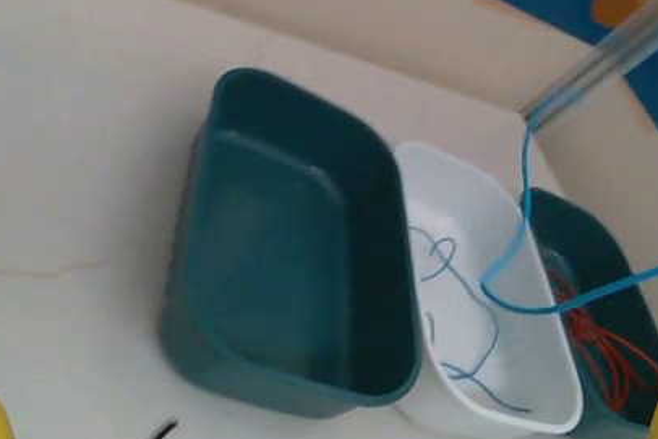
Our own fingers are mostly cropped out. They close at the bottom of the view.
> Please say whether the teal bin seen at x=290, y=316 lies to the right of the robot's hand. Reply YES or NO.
NO
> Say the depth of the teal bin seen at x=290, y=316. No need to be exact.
I'd estimate 44 cm.
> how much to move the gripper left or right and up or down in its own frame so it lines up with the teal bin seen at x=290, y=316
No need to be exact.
Go 2 cm left and 20 cm down.
